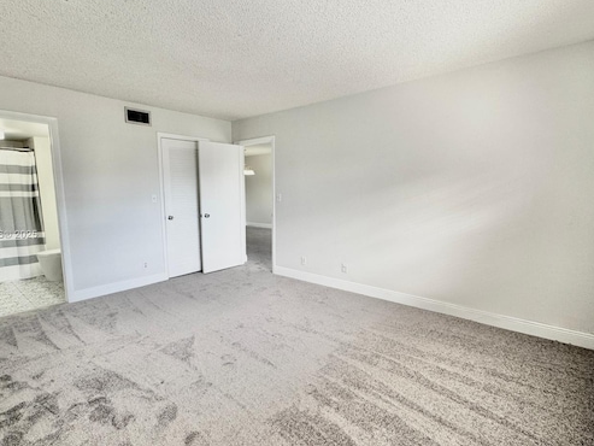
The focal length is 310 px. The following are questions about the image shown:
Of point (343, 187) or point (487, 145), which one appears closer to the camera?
point (487, 145)

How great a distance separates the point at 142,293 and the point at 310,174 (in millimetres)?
2741

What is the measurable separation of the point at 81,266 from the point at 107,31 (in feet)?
8.80

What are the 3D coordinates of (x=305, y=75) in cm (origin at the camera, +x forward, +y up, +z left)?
(320, 147, -6)

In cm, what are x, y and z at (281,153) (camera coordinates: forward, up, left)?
(469, 102, 27)

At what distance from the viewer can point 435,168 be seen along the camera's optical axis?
3.43 metres

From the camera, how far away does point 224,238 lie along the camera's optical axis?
5.11m

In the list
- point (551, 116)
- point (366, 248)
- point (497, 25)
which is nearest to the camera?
point (497, 25)

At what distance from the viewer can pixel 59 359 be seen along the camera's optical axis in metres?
2.26

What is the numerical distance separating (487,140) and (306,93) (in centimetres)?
196

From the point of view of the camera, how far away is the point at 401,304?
12.2 feet

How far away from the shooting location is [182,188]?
464cm

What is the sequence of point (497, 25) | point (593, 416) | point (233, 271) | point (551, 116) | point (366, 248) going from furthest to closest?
1. point (233, 271)
2. point (366, 248)
3. point (551, 116)
4. point (497, 25)
5. point (593, 416)

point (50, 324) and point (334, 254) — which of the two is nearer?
point (50, 324)

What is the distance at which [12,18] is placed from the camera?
195cm

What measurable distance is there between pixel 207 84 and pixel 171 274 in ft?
8.88

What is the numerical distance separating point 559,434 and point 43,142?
659 centimetres

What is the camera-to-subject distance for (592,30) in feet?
8.30

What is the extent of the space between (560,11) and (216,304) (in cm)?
373

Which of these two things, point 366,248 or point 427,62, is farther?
point 366,248

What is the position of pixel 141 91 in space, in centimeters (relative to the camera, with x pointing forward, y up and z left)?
(349, 151, 181)

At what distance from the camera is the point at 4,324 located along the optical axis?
111 inches

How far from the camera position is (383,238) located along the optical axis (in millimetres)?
3830
